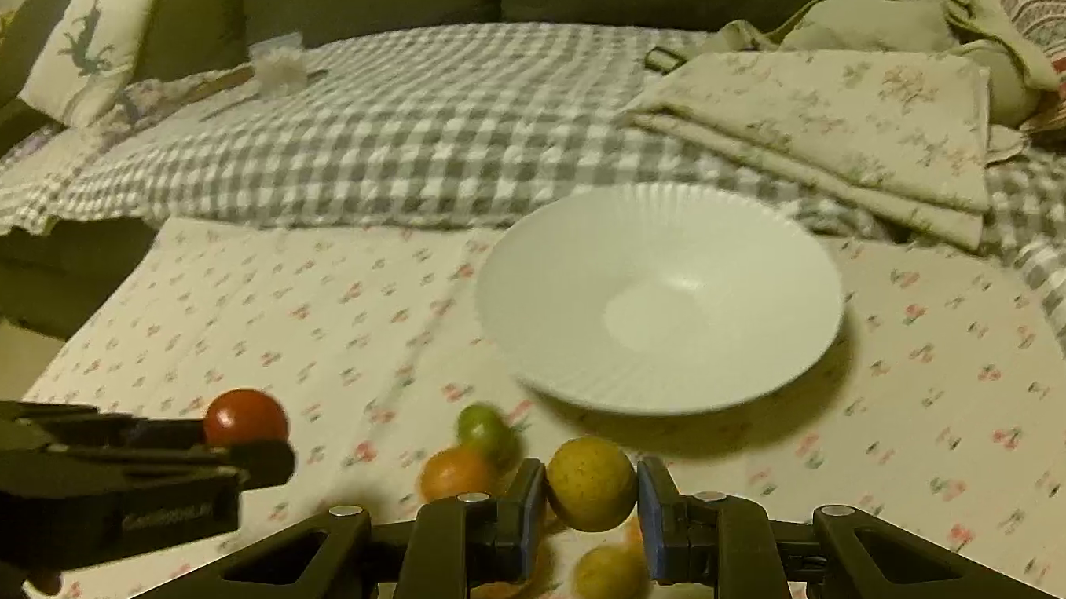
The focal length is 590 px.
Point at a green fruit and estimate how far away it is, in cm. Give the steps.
Location: (481, 427)
Endpoints: (458, 414), (515, 450)
Apparent size = √((515 − 458)² + (450 − 414)²) = 67 px
Actual size ≈ 3.4 cm
Distance from the camera = focal length × actual size / apparent size = 590 × 3.4 / 67 = 29.9 cm
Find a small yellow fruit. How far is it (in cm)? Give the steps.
Location: (591, 480)
Endpoints: (584, 437), (599, 531)
Apparent size = √((599 − 584)² + (531 − 437)²) = 95 px
Actual size ≈ 2.2 cm
Distance from the camera = focal length × actual size / apparent size = 590 × 2.2 / 95 = 13.7 cm
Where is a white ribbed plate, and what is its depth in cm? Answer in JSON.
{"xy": [639, 300], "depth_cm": 37.6}
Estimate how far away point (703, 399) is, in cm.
27.1
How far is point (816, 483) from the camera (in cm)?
26.7
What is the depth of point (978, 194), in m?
0.363
